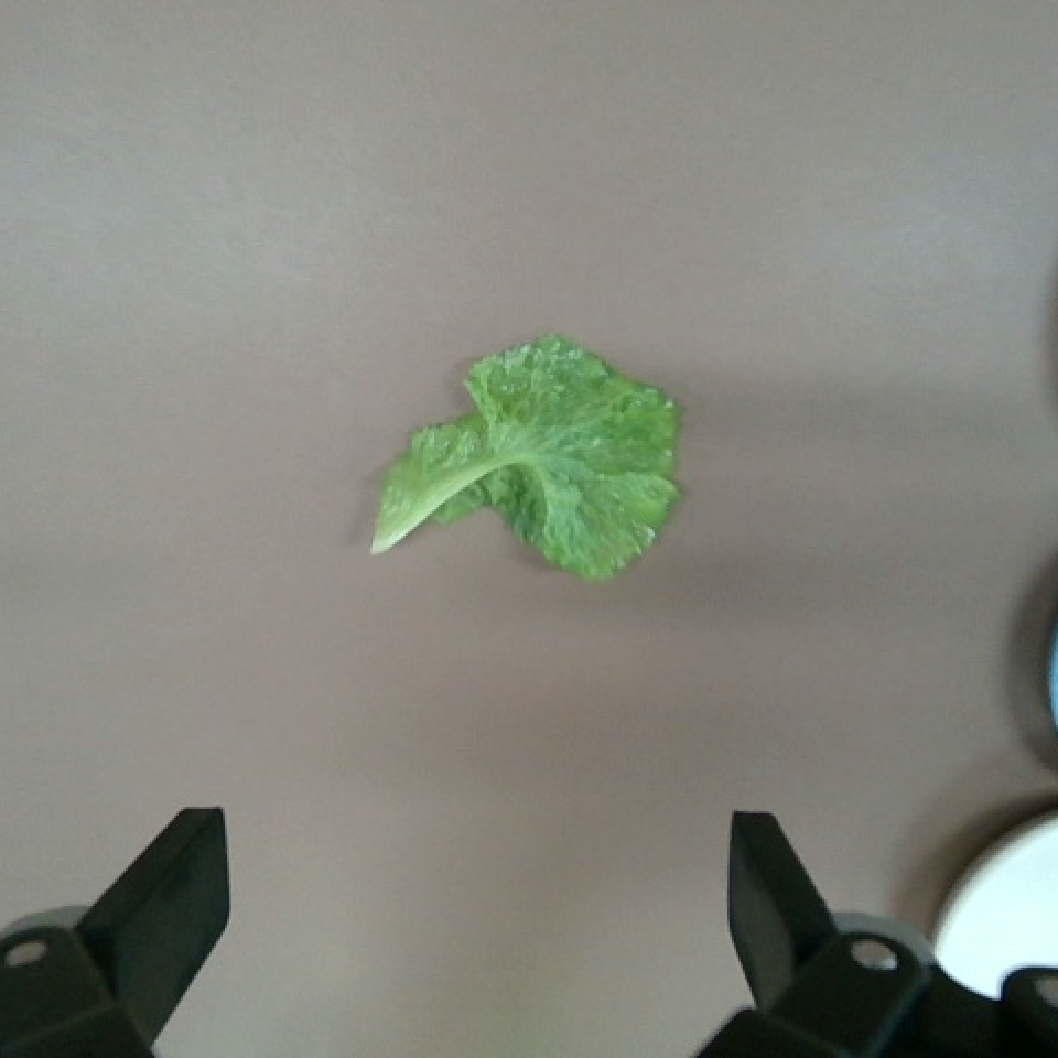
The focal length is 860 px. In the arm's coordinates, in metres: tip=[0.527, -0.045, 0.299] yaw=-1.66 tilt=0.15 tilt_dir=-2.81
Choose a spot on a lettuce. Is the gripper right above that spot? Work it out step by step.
Lettuce: pixel (565, 446)
Going straight down, the gripper lands at: (475, 522)
Offset right in the picture ≈ 0.048 m
Offset up in the picture ≈ 0.042 m
Picture right, in the arm's axes = (cos(yaw), sin(yaw)) = (cos(-1.66), sin(-1.66)) = (-0.089, -0.996)
Picture up, in the arm's axes = (-sin(yaw), cos(yaw)) = (0.996, -0.089)
Move = offset right × picture right + offset up × picture up = 0.048 × (-0.089, -0.996) + 0.042 × (0.996, -0.089) = (0.038, -0.052) m
Target = tip + move = (0.527, -0.045) + (0.038, -0.052) = (0.565, -0.097) m
Distance to move = √(0.038² + (-0.052)²) = 0.064 m
Lined up (within 0.02 m)? 0.064 ≥ 0.02, so no
